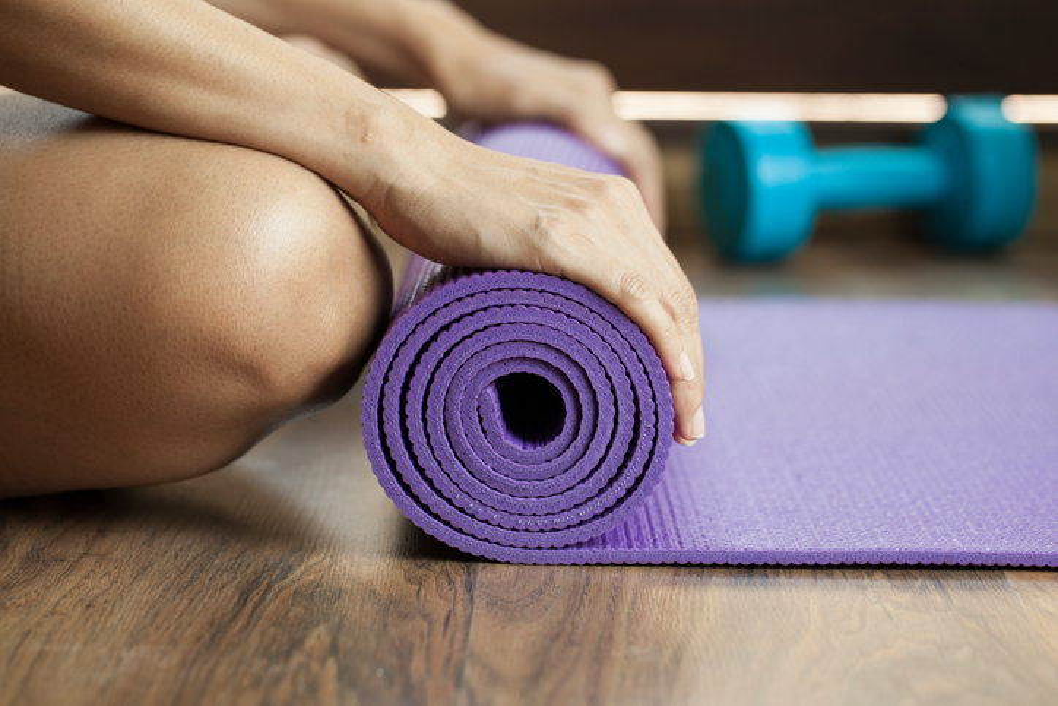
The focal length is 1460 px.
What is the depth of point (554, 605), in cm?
38.2
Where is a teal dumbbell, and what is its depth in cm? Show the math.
Pixel: (921, 179)
Edge pixels: (702, 190), (1035, 170)
Size in the image = √((1035 − 702)² + (190 − 170)²) = 334 px
True size ≈ 18.0 cm
Depth = focal length × true size / size in the image = 1460 × 18.0 / 334 = 78.7 cm
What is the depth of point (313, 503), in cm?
44.3
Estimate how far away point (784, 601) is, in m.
0.385
